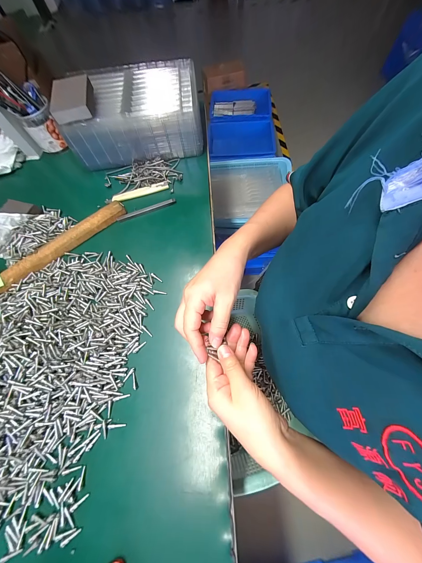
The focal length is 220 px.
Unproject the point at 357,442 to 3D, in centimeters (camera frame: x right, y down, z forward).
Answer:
(11.5, 12.6, 17.0)

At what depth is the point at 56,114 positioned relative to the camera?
393 mm

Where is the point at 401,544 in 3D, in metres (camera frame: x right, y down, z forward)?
(0.168, 0.232, 0.191)

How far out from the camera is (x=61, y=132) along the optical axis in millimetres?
422

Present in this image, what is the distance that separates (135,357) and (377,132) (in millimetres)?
390

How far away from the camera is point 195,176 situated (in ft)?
1.611

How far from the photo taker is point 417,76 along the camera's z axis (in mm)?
164

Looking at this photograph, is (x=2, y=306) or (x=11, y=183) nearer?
(x=2, y=306)

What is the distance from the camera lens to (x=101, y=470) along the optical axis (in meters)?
0.287

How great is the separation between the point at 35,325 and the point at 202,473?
0.322 m

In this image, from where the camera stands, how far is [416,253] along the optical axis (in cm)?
14.8

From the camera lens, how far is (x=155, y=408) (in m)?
0.311

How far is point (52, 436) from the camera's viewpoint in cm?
30.1

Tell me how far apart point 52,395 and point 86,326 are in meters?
0.104

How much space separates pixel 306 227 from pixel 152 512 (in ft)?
1.263

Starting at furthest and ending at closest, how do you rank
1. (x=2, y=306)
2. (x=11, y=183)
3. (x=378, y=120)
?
(x=11, y=183) → (x=2, y=306) → (x=378, y=120)

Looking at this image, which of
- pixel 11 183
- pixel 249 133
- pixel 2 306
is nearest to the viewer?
pixel 2 306

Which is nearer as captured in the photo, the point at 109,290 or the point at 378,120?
the point at 378,120

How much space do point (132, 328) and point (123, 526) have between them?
0.239 meters

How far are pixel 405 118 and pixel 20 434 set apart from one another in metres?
0.539

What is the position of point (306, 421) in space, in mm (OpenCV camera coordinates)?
(91, 133, 207)

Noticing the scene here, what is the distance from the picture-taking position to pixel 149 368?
332 millimetres

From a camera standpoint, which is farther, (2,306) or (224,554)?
(2,306)
